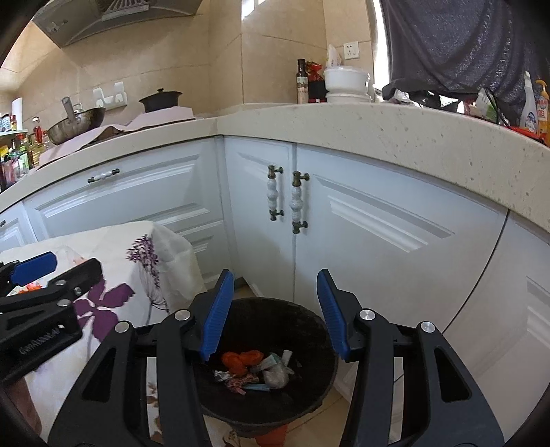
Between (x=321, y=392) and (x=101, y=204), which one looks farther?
(x=101, y=204)

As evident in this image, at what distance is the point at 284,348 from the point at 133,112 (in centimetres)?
124.5

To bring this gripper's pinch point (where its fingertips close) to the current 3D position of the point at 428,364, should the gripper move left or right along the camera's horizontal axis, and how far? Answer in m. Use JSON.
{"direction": "right", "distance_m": 0.051}

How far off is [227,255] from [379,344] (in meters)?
0.849

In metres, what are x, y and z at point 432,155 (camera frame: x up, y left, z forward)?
(0.058, -0.138, 0.142)

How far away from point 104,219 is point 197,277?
0.400 m

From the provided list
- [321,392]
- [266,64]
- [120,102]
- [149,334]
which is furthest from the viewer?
[120,102]

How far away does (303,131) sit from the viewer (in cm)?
28.8

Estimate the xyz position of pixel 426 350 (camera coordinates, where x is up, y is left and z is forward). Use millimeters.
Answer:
(-47, -54, 52)

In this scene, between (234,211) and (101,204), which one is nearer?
(101,204)

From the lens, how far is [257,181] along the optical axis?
20.68 inches

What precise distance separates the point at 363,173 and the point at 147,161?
0.610 metres

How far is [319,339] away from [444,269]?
25.5 centimetres

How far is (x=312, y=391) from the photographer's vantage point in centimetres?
29.9

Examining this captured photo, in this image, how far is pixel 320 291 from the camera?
0.111 meters

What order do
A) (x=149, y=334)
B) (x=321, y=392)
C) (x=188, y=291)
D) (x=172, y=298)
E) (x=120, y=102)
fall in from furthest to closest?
(x=120, y=102), (x=188, y=291), (x=172, y=298), (x=321, y=392), (x=149, y=334)

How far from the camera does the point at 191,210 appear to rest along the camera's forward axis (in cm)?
70.9

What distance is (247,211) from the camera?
2.104 feet

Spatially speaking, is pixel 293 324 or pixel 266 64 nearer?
pixel 293 324

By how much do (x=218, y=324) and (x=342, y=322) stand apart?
0.178 feet

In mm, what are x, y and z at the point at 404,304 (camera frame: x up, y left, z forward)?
(-114, -177, 238)

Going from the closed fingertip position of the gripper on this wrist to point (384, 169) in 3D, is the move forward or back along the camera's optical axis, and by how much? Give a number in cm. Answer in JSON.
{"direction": "forward", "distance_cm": 9.1}

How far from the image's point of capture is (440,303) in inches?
7.35

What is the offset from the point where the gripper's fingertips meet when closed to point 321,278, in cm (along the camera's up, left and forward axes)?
(0.5, -2.4, -1.8)

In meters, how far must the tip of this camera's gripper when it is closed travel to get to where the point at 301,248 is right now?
0.312

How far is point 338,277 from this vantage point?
35.2 cm

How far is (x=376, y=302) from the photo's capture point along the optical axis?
28.5 centimetres
